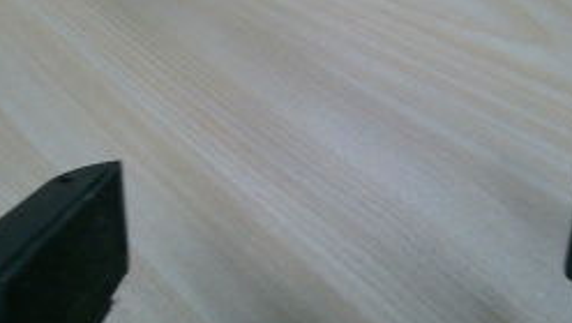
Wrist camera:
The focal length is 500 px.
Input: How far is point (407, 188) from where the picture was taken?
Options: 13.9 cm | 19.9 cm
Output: 13.9 cm
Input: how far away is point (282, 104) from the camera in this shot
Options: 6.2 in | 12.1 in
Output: 6.2 in
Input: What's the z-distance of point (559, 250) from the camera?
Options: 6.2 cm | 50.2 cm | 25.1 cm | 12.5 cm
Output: 12.5 cm
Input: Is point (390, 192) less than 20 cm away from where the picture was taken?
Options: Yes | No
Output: Yes
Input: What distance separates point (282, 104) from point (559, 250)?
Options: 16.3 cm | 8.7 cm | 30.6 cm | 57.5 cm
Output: 8.7 cm
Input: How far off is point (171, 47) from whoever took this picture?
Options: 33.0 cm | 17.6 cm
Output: 17.6 cm
